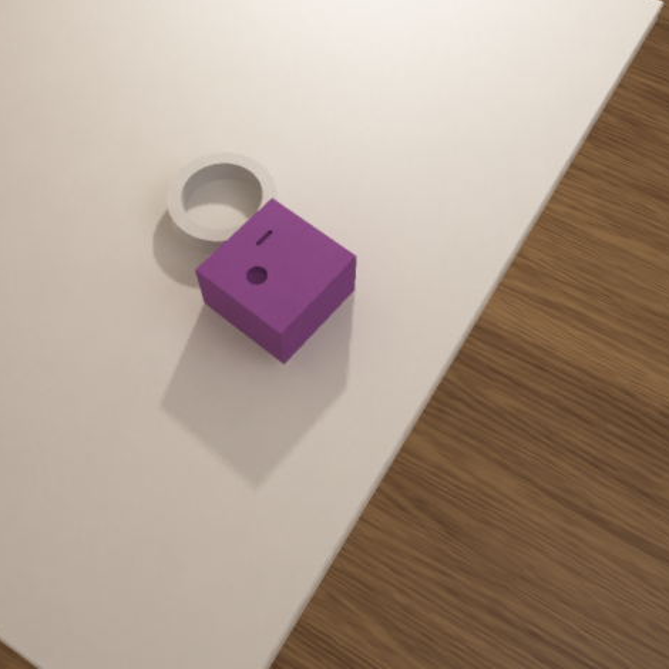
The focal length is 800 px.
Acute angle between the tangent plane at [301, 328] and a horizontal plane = 90°
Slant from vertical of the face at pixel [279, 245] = 90°
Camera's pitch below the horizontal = 63°
